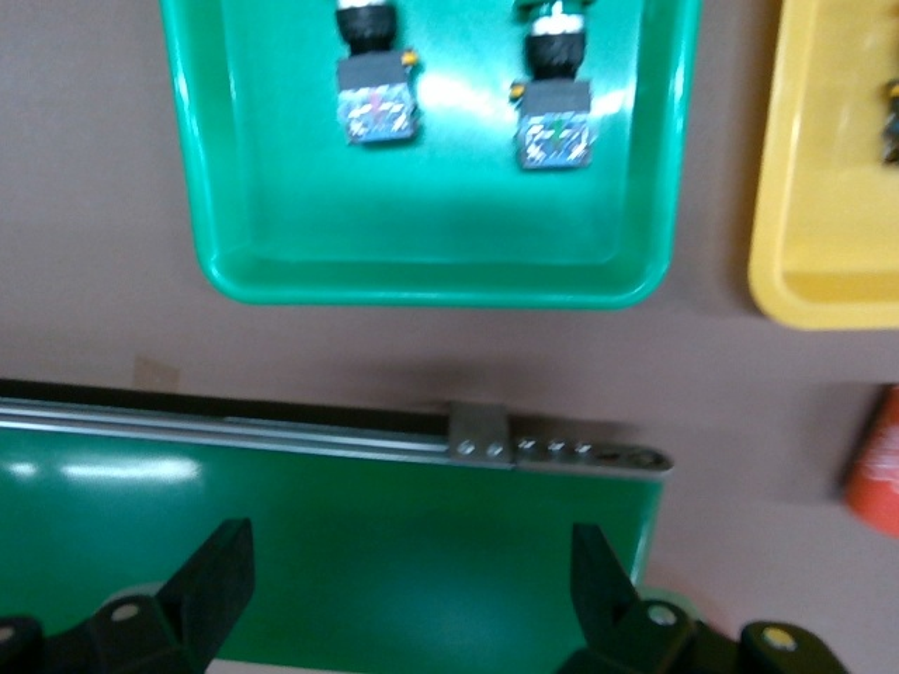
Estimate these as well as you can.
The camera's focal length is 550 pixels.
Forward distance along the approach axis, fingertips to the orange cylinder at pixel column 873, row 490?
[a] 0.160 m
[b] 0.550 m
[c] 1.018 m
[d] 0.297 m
[a] 0.160 m
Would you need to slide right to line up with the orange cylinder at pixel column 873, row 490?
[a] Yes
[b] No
[a] Yes
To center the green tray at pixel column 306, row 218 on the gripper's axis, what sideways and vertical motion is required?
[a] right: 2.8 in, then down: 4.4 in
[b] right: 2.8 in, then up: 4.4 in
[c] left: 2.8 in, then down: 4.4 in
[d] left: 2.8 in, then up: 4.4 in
[d] left: 2.8 in, then up: 4.4 in
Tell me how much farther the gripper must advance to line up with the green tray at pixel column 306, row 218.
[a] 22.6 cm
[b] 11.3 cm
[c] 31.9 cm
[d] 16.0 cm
[d] 16.0 cm
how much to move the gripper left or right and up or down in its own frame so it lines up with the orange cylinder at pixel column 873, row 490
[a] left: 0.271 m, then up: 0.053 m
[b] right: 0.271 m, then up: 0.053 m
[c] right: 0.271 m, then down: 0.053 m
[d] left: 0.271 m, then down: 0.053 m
[c] right: 0.271 m, then down: 0.053 m
